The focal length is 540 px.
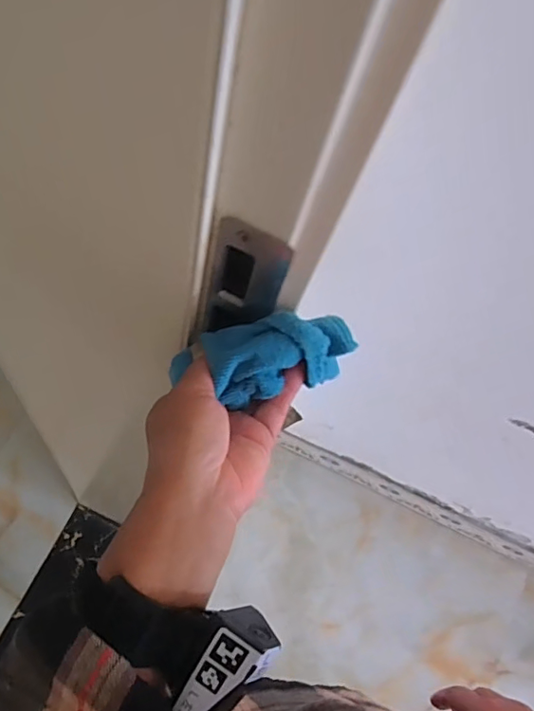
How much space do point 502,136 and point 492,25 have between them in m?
0.132

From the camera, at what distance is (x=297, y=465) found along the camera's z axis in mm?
1393

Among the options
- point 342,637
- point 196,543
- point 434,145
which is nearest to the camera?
point 196,543

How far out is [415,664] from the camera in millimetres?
1220

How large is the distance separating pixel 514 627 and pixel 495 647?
0.071 m

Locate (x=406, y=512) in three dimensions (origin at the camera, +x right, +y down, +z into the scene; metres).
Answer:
(0.359, 0.425, 1.420)

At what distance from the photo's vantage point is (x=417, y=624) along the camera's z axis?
4.132ft

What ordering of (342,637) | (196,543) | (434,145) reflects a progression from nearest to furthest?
(196,543)
(434,145)
(342,637)

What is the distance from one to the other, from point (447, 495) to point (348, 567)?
0.279m

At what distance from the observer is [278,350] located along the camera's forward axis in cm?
30.6

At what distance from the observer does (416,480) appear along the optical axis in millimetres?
1277

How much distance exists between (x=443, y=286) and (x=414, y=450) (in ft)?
1.169

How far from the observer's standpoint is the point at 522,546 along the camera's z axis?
4.400 feet

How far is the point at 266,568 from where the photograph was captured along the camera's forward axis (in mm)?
1219

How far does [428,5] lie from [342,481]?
1299mm

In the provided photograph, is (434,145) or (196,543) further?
(434,145)

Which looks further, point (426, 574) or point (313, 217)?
point (426, 574)

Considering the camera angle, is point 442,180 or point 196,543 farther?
point 442,180

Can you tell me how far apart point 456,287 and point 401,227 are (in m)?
0.140

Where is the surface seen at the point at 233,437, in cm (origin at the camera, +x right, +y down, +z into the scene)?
(-2.0, 5.0, 30.9)

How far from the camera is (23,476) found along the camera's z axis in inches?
47.30

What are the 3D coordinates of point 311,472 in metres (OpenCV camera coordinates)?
(0.113, 0.318, 1.399)

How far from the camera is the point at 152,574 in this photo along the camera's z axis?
9.53 inches
